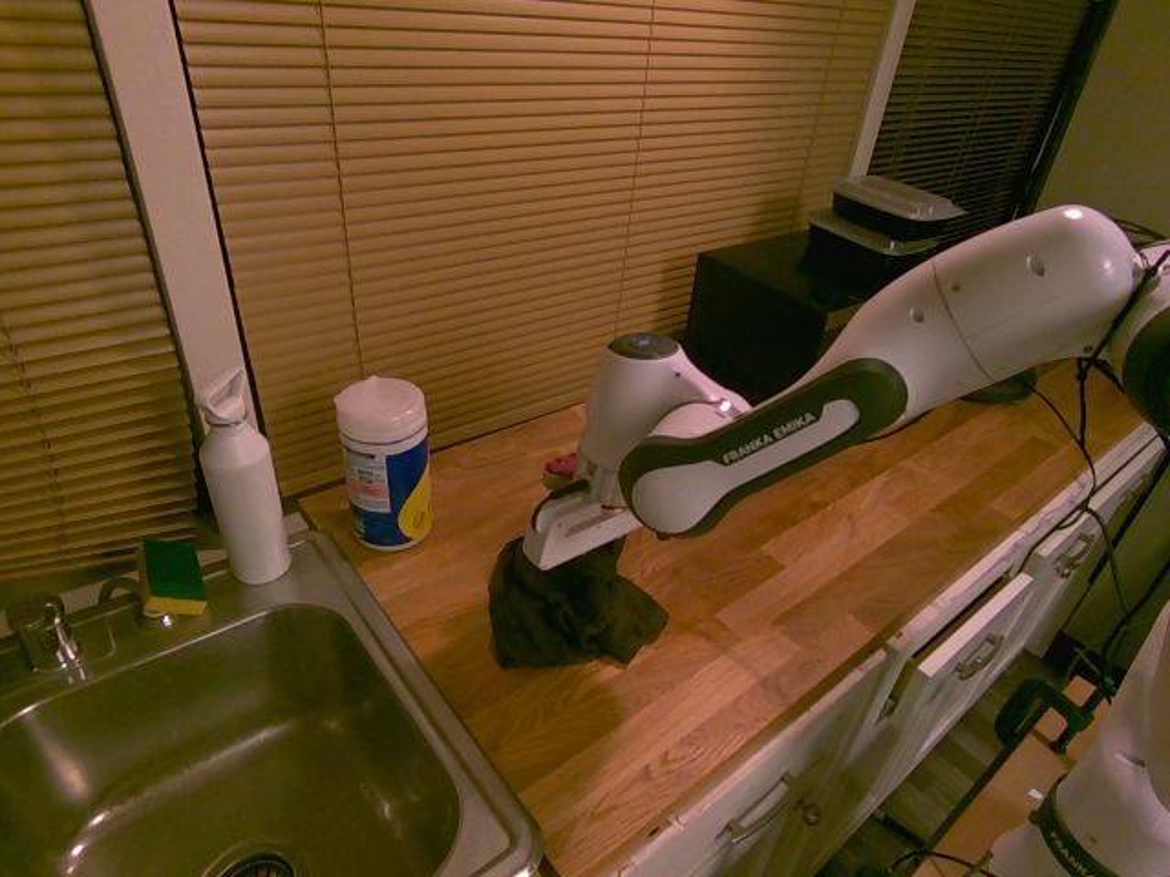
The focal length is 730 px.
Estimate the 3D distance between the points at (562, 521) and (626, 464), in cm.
13.5
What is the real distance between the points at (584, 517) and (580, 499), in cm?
2.1
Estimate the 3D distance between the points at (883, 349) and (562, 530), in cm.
37.4
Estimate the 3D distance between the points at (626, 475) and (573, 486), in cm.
12.3
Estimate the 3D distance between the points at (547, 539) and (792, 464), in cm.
29.2
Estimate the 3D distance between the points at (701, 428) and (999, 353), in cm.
24.2
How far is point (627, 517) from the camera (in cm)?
84.3
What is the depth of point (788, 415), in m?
0.57
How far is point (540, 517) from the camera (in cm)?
76.4
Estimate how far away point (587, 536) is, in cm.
81.1
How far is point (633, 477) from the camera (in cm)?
64.6
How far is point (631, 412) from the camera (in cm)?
71.3
